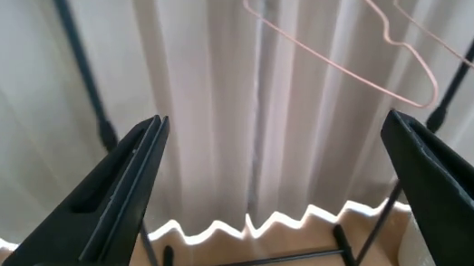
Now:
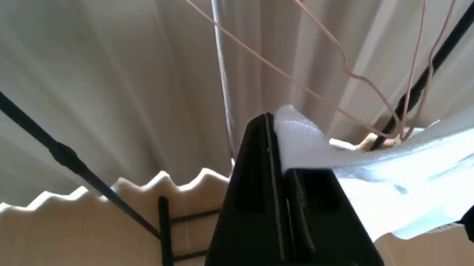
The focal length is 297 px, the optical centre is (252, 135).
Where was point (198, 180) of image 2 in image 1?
[209, 234]
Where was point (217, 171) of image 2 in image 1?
[230, 225]
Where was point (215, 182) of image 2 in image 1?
[226, 239]
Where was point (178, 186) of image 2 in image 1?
[186, 238]
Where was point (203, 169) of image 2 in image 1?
[215, 222]
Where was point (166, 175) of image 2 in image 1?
[175, 226]
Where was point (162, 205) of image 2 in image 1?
[167, 255]
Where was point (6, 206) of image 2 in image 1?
[0, 245]
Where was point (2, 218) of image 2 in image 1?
out of view
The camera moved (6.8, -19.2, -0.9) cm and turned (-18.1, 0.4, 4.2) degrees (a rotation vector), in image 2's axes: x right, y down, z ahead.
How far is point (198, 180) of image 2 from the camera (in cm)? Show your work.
Same point in image 1: (209, 234)
Lens distortion: small
With the camera's turn undone = (209, 234) rotated by (18.1, -0.4, -4.2) degrees = (213, 140)
Disparity in y = 140 - 180 = -40 px
Pixels from centre = 140 - 135 = 5 px
Depth = (focal length × move down - pixels from centre × move ahead) / disparity = (297 × (-19.2) - 5 × (-0.9)) / (-40) = (-5702.4 - (-4.5)) / (-40) = -5697.9 / (-40) = 142.4 cm
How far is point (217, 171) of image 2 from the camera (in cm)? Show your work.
Same point in image 1: (230, 225)
Lens distortion: small
With the camera's turn undone = (230, 225) rotated by (18.1, -0.4, -4.2) degrees = (232, 130)
Disparity in y = 130 - 171 = -41 px
Pixels from centre = 130 - 135 = -5 px
Depth = (focal length × move down - pixels from centre × move ahead) / disparity = (297 × (-19.2) - (-5) × (-0.9)) / (-41) = (-5702.4 - 4.5) / (-41) = -5706.9 / (-41) = 139.2 cm
